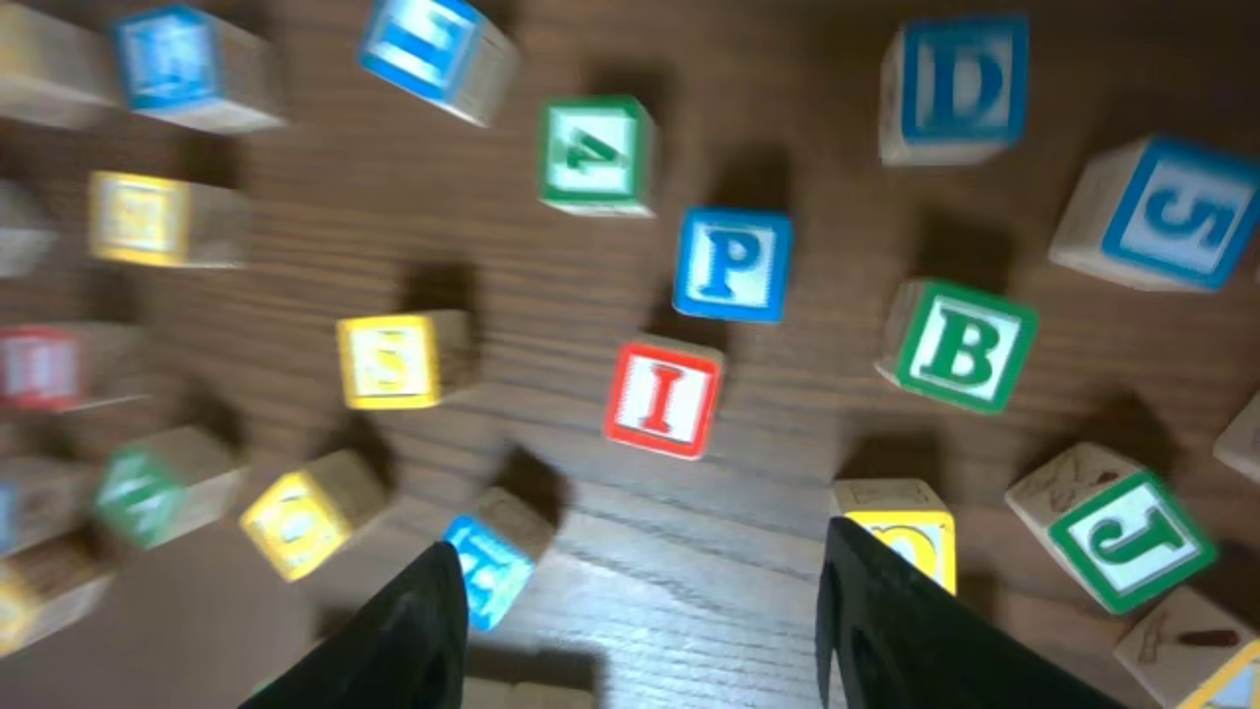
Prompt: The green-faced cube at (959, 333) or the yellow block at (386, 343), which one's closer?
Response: The green-faced cube.

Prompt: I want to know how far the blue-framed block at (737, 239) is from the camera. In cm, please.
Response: 18.1 centimeters.

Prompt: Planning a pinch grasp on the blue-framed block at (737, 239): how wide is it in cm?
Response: 3.2 centimeters.

